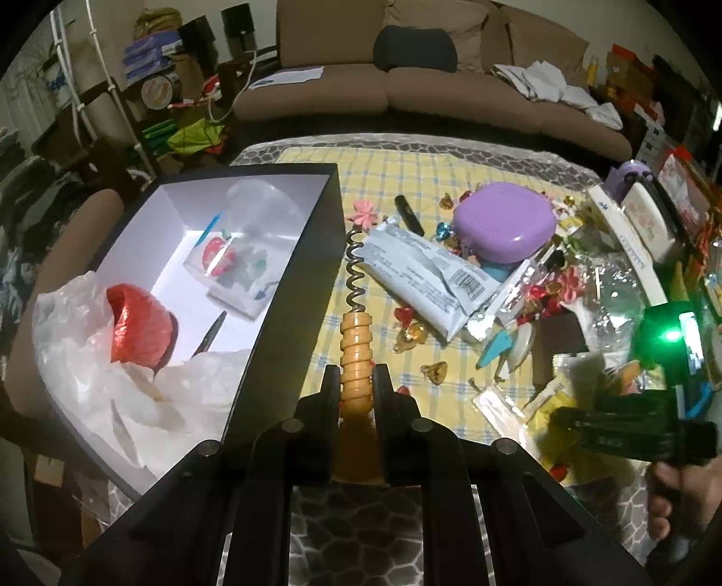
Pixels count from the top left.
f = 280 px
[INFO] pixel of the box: 289,288
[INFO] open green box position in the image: not found
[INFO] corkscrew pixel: 356,342
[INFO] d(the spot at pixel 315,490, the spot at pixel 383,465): 18.9 cm
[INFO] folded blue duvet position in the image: not in view
